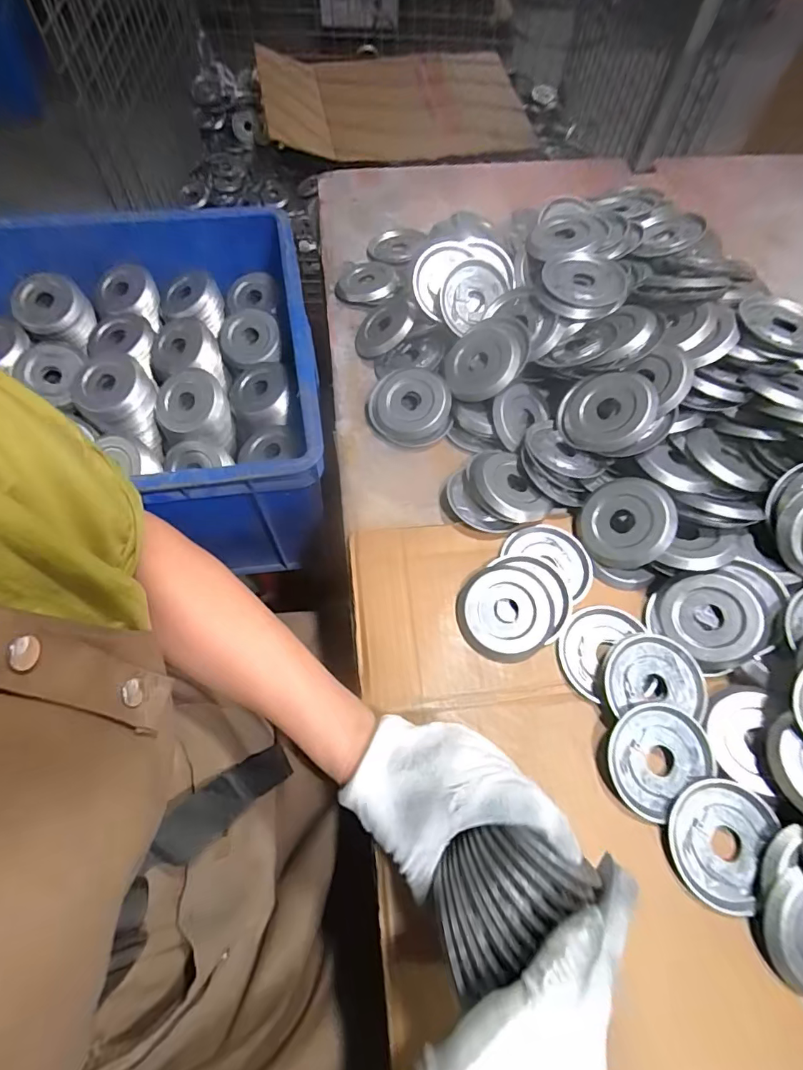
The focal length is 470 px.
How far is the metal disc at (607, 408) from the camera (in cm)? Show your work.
Edge pixels: (557, 413), (657, 413)
True span: about 10.1 cm
Span in the image = 657 - 557 = 100 px
Depth = focal length * true span / span in the image = 470 * 10.1 / 100 = 47.5 cm
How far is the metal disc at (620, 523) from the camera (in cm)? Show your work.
Edge pixels: (575, 523), (678, 523)
True span: about 9.7 cm
Span in the image = 678 - 575 = 103 px
Depth = focal length * true span / span in the image = 470 * 9.7 / 103 = 44.3 cm
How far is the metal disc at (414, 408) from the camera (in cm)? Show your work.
Edge pixels: (365, 408), (452, 408)
True span: about 9.6 cm
Span in the image = 452 - 365 = 87 px
Depth = focal length * true span / span in the image = 470 * 9.6 / 87 = 51.9 cm
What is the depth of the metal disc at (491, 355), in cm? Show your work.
Edge pixels: (444, 360), (527, 360)
True span: about 9.0 cm
Span in the image = 527 - 444 = 83 px
Depth = focal length * true span / span in the image = 470 * 9.0 / 83 = 51.0 cm
